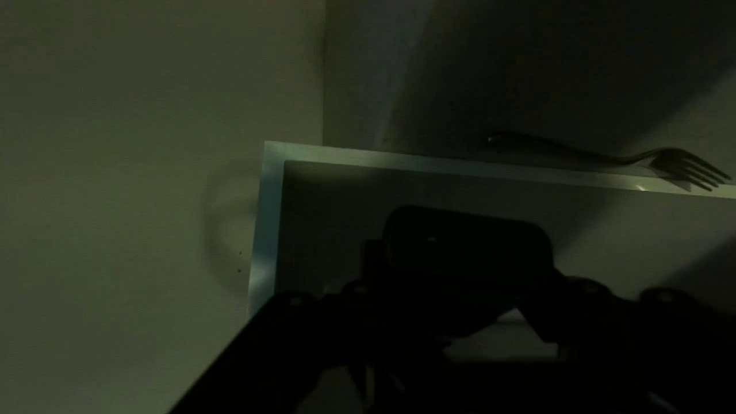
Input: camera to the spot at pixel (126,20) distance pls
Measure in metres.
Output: 0.761m
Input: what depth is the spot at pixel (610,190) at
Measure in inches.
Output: 12.3in
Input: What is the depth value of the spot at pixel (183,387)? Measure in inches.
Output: 20.9in
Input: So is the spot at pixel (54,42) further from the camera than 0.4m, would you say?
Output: yes
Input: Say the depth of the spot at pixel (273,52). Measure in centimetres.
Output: 81.0cm
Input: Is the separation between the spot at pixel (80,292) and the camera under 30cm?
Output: no
